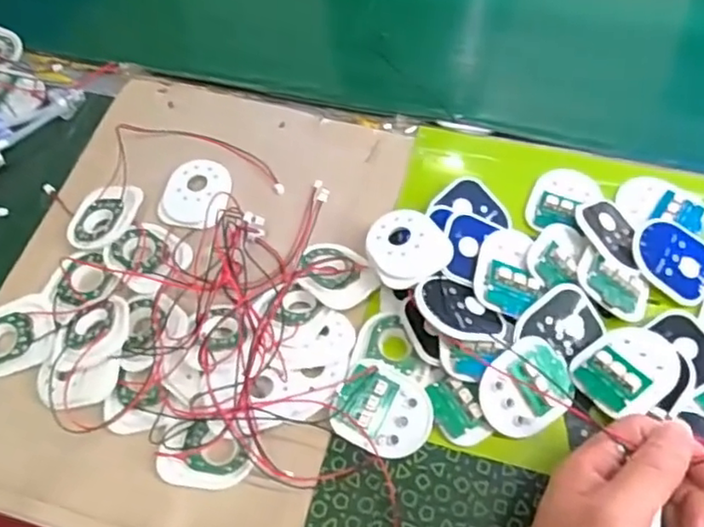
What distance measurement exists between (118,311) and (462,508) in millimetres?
242

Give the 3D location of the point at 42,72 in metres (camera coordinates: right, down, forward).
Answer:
(-0.265, -0.164, 0.545)

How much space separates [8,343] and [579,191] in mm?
405

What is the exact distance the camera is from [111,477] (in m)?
0.386

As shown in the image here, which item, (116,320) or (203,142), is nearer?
(116,320)

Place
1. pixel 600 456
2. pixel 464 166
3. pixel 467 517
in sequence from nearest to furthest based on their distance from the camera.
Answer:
1. pixel 600 456
2. pixel 467 517
3. pixel 464 166

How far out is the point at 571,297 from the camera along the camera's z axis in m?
0.398

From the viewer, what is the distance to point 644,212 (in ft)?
1.476

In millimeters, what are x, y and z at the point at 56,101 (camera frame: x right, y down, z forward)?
(-233, -128, 500)

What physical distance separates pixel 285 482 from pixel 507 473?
0.421 feet

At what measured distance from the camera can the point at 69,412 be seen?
37.9 cm

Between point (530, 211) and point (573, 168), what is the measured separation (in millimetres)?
52

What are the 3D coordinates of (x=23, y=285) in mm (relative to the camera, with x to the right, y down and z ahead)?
(-235, 15, 458)

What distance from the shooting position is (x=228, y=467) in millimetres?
375

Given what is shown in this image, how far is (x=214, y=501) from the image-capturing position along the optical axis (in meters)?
0.370

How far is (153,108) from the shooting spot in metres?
0.515

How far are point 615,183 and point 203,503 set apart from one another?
35.1 cm

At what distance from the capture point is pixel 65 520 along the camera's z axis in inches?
15.09

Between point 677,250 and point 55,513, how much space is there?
42.4cm

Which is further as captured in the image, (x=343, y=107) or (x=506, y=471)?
(x=343, y=107)

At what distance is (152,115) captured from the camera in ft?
1.669

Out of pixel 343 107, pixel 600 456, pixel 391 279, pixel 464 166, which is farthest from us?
pixel 343 107

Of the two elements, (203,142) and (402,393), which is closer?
(402,393)
